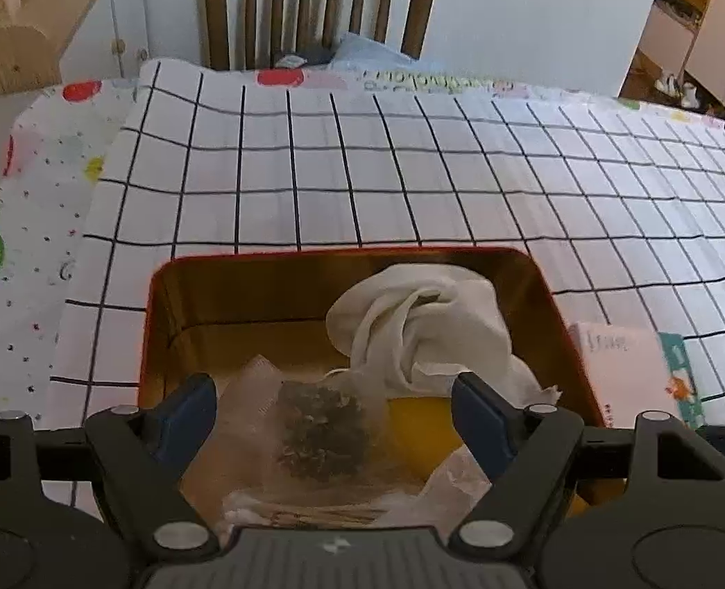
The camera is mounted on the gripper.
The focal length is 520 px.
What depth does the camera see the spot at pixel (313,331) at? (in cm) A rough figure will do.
27 cm or so.
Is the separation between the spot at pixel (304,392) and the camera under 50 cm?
Yes.
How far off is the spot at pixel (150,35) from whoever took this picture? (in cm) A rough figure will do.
About 94 cm from the camera.
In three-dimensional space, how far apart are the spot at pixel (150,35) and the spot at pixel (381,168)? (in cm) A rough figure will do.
It's about 87 cm.
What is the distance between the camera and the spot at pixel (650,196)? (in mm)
About 402 mm from the camera.
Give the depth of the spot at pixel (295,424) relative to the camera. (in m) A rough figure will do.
I'd say 0.20 m.
